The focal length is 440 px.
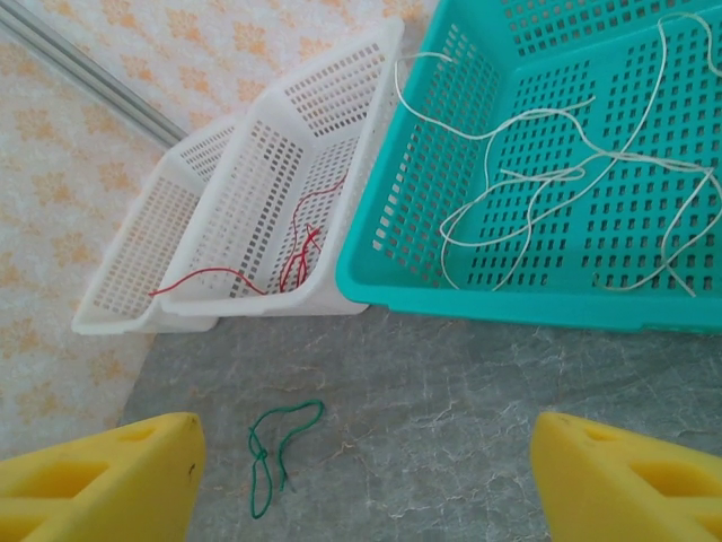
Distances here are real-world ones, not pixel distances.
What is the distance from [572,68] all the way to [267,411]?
1.486 feet

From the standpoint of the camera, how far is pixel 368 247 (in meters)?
0.333

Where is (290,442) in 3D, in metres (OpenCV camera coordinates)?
(-0.071, 0.165, 0.416)

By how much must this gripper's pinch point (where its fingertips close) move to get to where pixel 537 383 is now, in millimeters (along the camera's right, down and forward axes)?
(118, 45, 209)

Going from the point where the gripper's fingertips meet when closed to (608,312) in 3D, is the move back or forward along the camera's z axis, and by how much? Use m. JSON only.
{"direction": "forward", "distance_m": 0.101}

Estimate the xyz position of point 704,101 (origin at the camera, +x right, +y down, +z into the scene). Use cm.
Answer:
(25.2, -12.4, 32.5)

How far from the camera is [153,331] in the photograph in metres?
0.623

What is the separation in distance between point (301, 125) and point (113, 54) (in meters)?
0.325

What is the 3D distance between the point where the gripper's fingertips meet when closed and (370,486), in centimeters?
28.4

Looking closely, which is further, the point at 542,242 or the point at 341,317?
the point at 341,317

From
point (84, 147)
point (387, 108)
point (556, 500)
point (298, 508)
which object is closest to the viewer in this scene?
point (556, 500)

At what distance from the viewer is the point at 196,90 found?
701 millimetres

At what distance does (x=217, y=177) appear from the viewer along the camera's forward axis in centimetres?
56.8

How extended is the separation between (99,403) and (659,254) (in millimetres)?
748

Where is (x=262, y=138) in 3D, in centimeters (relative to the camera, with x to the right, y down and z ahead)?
(-14.3, -17.9, 61.1)

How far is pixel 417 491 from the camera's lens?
1.040ft

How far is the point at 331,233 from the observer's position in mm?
352

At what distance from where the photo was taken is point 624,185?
328 mm

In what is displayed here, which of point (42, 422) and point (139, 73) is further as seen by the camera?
point (139, 73)

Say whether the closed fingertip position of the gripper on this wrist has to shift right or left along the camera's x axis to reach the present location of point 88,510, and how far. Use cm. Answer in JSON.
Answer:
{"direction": "left", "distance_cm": 3.7}

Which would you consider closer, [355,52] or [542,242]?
[542,242]

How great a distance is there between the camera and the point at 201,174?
794mm

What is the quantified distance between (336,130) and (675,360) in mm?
492

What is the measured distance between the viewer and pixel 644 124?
0.342 meters

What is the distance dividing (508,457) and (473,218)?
0.203 meters

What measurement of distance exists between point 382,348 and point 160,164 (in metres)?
0.592

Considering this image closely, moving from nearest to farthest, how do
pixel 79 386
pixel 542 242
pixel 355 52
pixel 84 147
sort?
pixel 542 242, pixel 355 52, pixel 79 386, pixel 84 147
